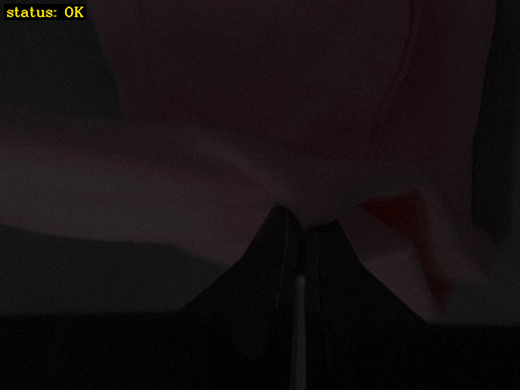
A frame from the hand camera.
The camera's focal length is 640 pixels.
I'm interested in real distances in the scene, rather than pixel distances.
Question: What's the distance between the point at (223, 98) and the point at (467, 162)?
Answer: approx. 13.0 cm

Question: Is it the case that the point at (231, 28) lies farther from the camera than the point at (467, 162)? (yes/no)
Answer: yes

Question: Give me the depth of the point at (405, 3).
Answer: approx. 25.9 cm

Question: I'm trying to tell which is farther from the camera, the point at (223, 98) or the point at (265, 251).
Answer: the point at (223, 98)

